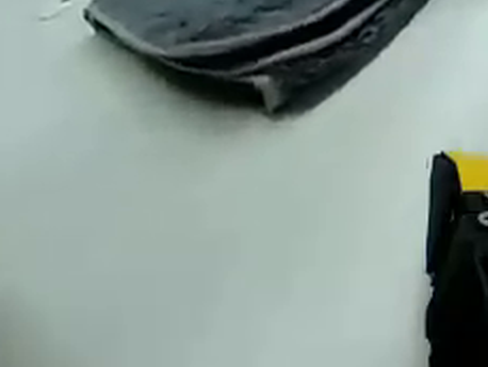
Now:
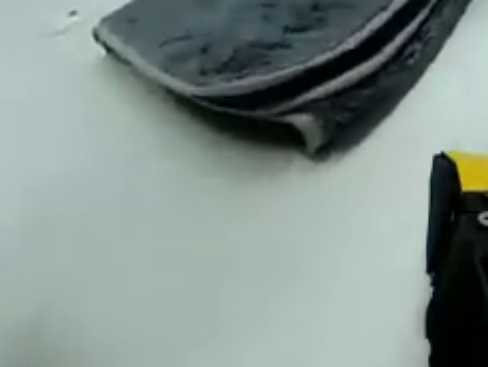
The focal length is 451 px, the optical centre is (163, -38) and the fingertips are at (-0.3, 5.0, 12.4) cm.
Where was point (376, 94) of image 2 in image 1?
[332, 65]
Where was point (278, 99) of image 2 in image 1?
[241, 61]
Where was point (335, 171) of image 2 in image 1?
[291, 127]
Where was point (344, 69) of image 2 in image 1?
[303, 40]
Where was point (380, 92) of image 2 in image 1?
[336, 63]
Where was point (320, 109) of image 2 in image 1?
[279, 72]
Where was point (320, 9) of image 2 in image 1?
out of view
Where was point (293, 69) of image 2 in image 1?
[255, 35]
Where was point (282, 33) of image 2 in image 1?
[252, 11]
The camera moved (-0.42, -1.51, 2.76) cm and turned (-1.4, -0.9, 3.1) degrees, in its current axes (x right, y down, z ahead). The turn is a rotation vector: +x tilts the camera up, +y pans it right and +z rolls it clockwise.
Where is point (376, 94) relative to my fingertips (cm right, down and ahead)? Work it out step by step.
Match in image 1: (332, 65)
Lens distortion: too large to triangulate
Depth ≈ 15.8 cm
Right of the camera ≈ 8.4 cm
Down from the camera ≈ 5.2 cm
Offset = (right, down, depth) - fingertips = (8.4, 5.2, 15.8) - (-0.3, 5.0, 12.4) = (8.7, 0.2, 3.4) cm
Between the fingers? no
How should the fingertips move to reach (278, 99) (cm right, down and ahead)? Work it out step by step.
Match in image 1: (241, 61)
Lens distortion: large, but it mostly cancels out here
With the camera's turn undone = (241, 61) rotated by (1.4, 0.9, -3.1) degrees = (253, 45)
Disparity in y = 45 - 99 = -54 px
Pixels from centre = 45 - (-38) = 83 px
Depth = (focal length · move down - pixels from centre · move ahead) / disparity = (451 · (-1.51) - 83 · 2.76) / (-54) = (-681.01 - 229.08) / (-54) = -910.09 / (-54) = 16.9 cm
Right of the camera ≈ 4.5 cm
Down from the camera ≈ 5.4 cm
Offset = (right, down, depth) - fingertips = (4.5, 5.4, 16.9) - (-0.3, 5.0, 12.4) = (4.8, 0.4, 4.5) cm
Between the fingers? no
